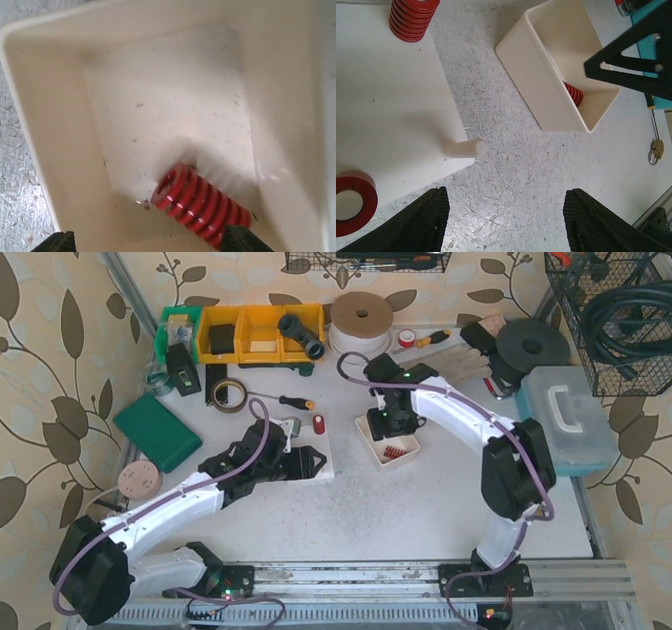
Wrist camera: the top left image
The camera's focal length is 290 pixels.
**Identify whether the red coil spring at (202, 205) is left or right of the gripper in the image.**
right

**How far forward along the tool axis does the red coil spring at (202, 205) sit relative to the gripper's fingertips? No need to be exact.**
approx. 2 inches

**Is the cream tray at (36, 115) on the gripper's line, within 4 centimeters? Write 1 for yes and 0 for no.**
0

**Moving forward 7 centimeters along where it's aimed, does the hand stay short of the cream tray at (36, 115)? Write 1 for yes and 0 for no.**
0

